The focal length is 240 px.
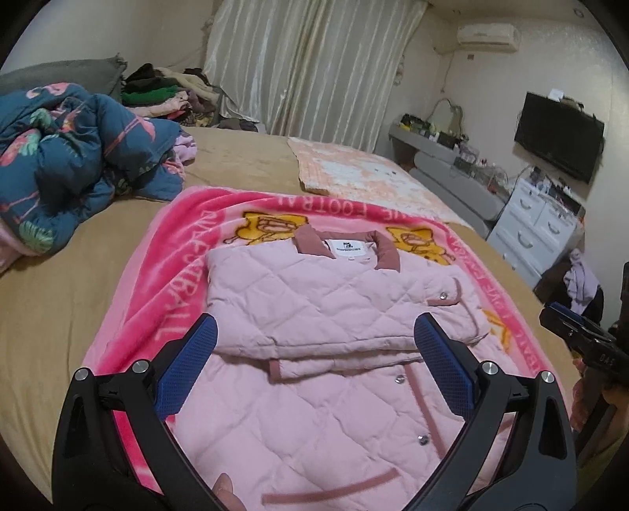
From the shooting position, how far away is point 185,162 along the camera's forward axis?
828 millimetres

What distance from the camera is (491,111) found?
1.559 metres

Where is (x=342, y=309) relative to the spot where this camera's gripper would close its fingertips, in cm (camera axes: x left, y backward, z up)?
(-3.8, -18.1, -4.3)

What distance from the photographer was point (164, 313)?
30.6 centimetres

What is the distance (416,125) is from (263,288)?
116.65 inches

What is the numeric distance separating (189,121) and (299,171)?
1284 mm

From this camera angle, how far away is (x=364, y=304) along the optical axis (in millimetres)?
327

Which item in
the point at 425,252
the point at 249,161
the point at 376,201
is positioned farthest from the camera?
the point at 249,161

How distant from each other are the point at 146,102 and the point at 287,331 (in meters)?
1.991

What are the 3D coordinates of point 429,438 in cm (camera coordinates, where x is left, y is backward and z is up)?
(-14.3, -20.8, -23.4)

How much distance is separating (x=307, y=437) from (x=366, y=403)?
0.287 feet

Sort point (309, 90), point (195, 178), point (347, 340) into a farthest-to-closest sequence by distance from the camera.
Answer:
point (309, 90) > point (195, 178) > point (347, 340)

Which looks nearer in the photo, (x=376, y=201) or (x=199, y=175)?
(x=199, y=175)

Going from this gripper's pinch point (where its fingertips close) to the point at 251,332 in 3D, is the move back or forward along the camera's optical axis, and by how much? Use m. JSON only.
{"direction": "forward", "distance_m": 0.136}

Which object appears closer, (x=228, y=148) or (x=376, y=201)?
(x=376, y=201)

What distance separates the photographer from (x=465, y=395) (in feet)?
0.192

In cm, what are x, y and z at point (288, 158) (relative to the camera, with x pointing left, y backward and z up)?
(12.4, -110.7, 44.3)

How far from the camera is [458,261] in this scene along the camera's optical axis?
636 millimetres

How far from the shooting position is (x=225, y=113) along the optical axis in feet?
6.972

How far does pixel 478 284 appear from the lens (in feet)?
1.859

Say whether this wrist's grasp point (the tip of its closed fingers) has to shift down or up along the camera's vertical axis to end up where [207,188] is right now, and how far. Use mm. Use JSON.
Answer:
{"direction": "up", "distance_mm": 207}

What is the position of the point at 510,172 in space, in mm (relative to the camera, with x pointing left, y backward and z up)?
(-1664, -1465, 661)

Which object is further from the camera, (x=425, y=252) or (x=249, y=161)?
(x=249, y=161)

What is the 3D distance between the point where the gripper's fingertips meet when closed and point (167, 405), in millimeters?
89

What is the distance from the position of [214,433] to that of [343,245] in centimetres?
43.7

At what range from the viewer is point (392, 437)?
208 mm

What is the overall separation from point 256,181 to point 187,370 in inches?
31.09
